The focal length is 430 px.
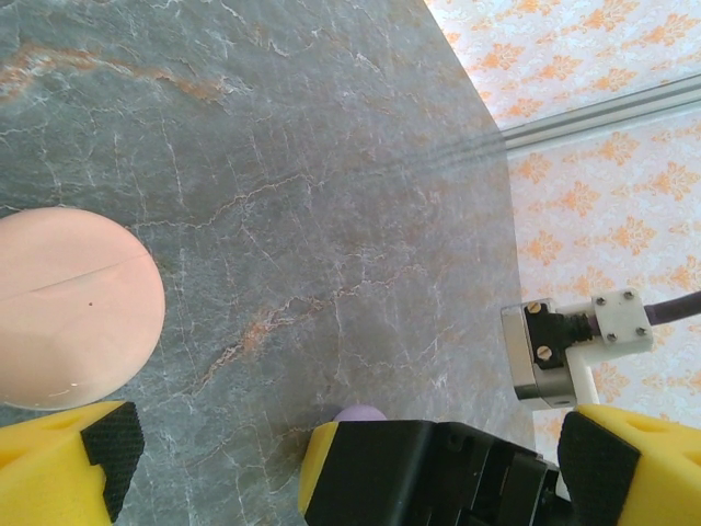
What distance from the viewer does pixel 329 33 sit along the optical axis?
0.261 m

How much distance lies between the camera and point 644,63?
58.4 centimetres

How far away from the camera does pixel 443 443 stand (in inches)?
5.86

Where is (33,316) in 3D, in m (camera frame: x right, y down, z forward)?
(-0.068, 0.011, 0.093)

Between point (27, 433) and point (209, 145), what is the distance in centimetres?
12.2

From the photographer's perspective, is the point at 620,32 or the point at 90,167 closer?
the point at 90,167

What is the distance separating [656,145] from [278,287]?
2.294 feet

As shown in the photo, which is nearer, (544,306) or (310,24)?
(544,306)

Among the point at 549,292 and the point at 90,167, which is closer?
the point at 90,167

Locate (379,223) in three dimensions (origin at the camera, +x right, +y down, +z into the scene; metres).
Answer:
(0.023, -0.027, 0.284)

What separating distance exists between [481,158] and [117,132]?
1.602 feet

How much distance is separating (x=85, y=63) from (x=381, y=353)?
204 millimetres

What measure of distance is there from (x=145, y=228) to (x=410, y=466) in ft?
0.390

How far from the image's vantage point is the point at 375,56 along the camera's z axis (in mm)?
313

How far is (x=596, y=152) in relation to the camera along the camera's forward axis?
68.8 cm

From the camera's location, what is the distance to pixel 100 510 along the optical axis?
0.081 meters

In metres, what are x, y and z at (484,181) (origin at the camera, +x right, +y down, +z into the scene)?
(0.178, -0.106, 0.550)

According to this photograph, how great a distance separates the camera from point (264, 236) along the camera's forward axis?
7.46 inches

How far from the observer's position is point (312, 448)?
18.1 centimetres

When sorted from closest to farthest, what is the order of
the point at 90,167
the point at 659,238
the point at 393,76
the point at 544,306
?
the point at 90,167 → the point at 544,306 → the point at 393,76 → the point at 659,238

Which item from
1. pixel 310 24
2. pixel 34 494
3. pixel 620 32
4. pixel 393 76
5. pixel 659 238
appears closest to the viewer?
pixel 34 494

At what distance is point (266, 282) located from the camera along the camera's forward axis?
0.612ft

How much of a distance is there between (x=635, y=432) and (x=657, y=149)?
0.735m
